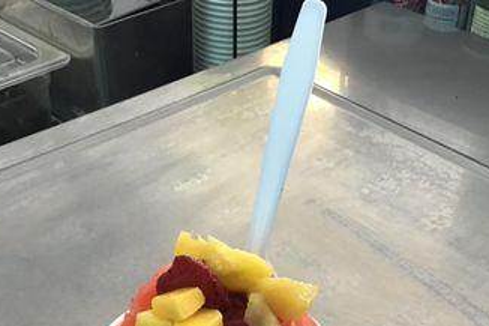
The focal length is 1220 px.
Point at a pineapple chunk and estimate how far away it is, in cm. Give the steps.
Position in the image: (236, 266)
Edges: (206, 251), (263, 278)
Size in the image = √((263 − 206)² + (278 − 251)²) = 63 px
Actual size ≈ 2.8 cm
Depth = focal length × actual size ÷ size in the image = 1220 × 2.8 ÷ 63 = 54.2 cm
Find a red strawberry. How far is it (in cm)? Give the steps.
Position in the image: (194, 278)
Edges: (167, 269), (228, 299)
Size in the image = √((228 − 167)² + (299 − 269)²) = 68 px
Actual size ≈ 3.0 cm
Depth = focal length × actual size ÷ size in the image = 1220 × 3.0 ÷ 68 = 53.8 cm
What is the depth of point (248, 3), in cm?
105.2
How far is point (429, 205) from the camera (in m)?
0.827
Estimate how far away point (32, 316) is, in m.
0.732
